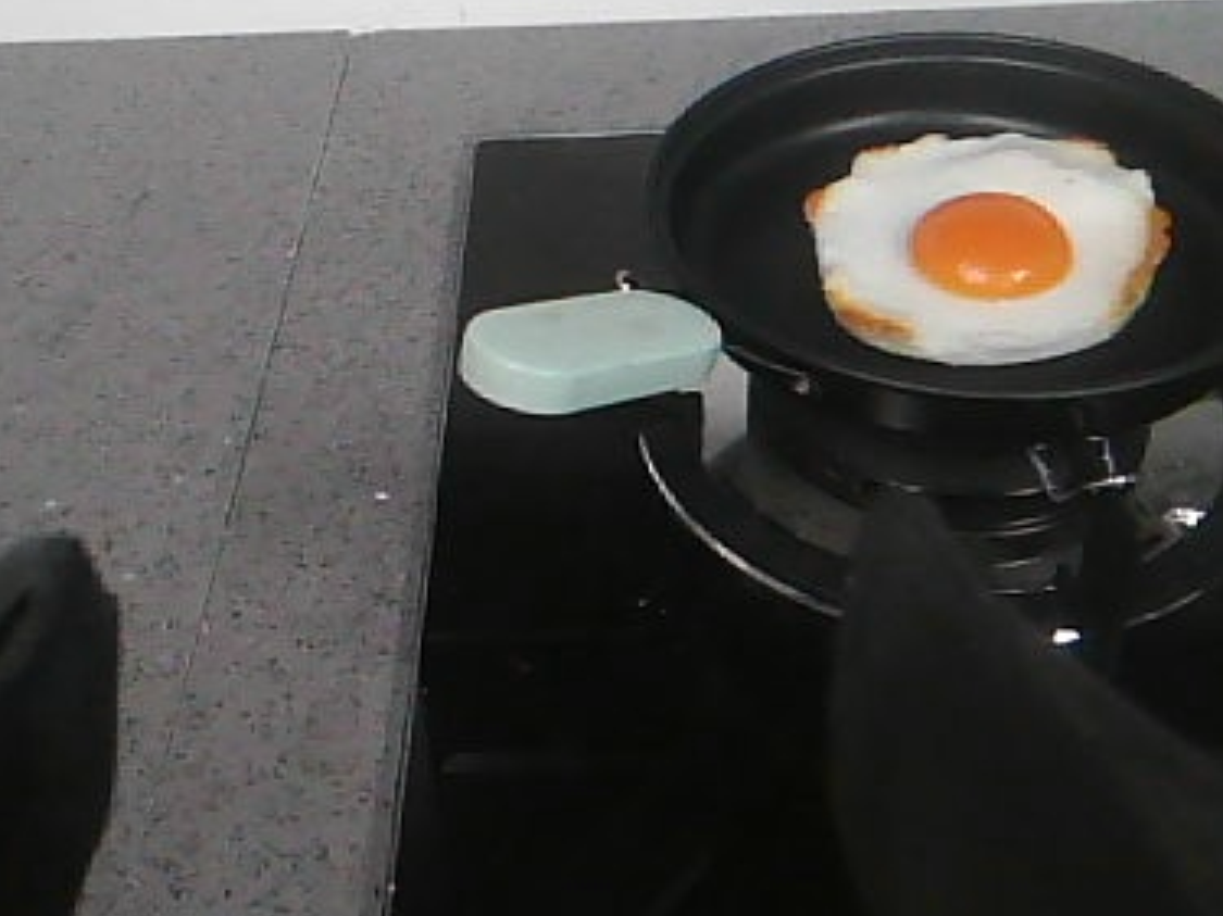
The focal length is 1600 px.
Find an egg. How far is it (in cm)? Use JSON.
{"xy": [970, 252], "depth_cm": 40.7}
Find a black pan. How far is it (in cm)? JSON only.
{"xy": [781, 132], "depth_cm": 46.8}
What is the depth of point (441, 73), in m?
0.672
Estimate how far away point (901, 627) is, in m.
0.113
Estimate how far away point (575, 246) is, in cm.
56.0
